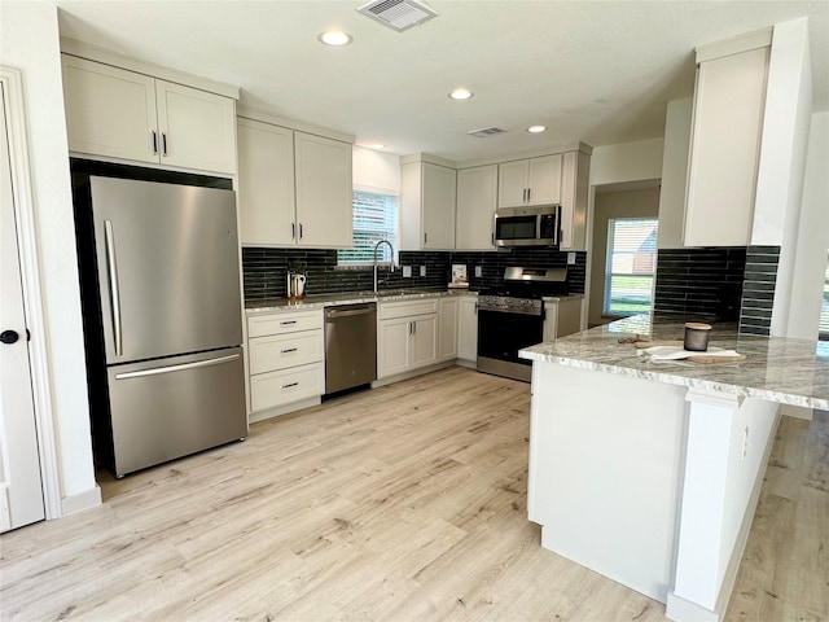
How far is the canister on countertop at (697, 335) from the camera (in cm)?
178.1
